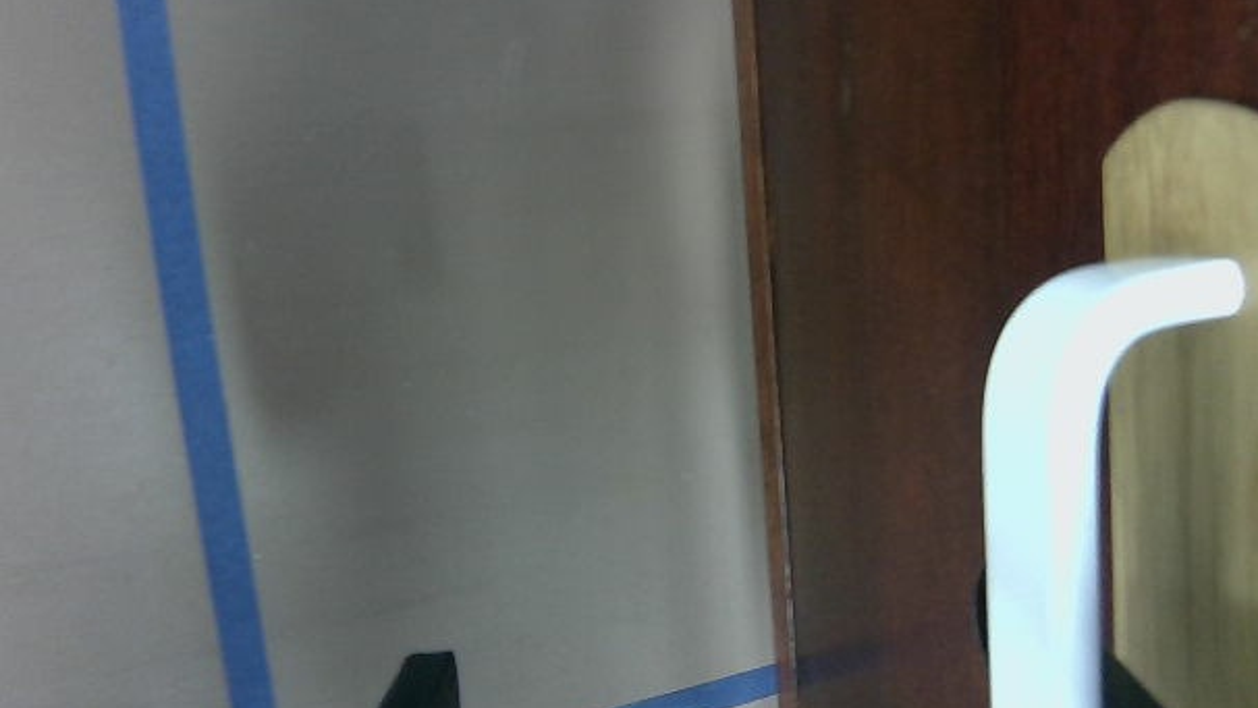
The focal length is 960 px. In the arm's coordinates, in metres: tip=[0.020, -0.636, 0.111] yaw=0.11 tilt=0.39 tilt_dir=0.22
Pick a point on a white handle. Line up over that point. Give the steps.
White handle: at (1068, 335)
Going straight down, the gripper lands at: (563, 508)
Error right in the image ≈ 0.024 m
Error up in the image ≈ 0.058 m
Image right, in the arm's axes = (cos(yaw), sin(yaw)) = (cos(0.11), sin(0.11)) = (0.994, 0.110)
Image up, in the arm's axes = (-sin(yaw), cos(yaw)) = (-0.110, 0.994)
Move = error right * image right + error up * image up = 0.024 * (0.994, 0.110) + 0.058 * (-0.110, 0.994) = (0.017, 0.060) m
Goal = tip + move = (0.020, -0.636) + (0.017, 0.060) = (0.037, -0.576) m
Distance to move = sqrt(0.017^2 + 0.060^2) = 0.062 m
Lined up already (within 0.02 m)? 0.062 >= 0.02, so no
